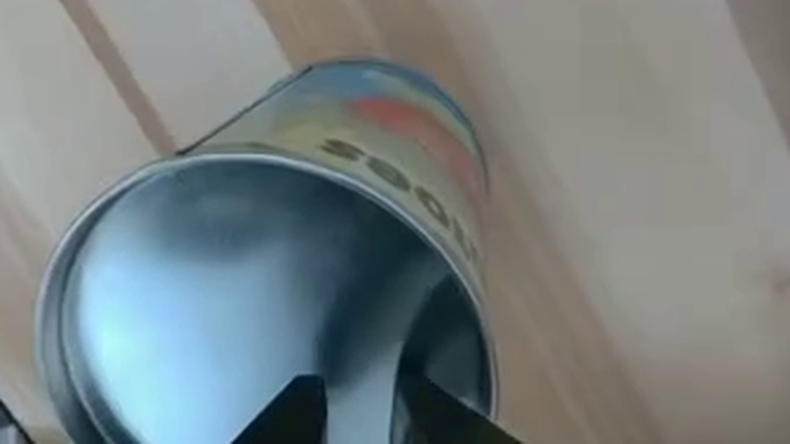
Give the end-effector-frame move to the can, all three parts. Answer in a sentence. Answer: Relative to the gripper's fingertips, the can is positioned 0.9 inches left, 0.5 inches up and 0.4 inches forward.
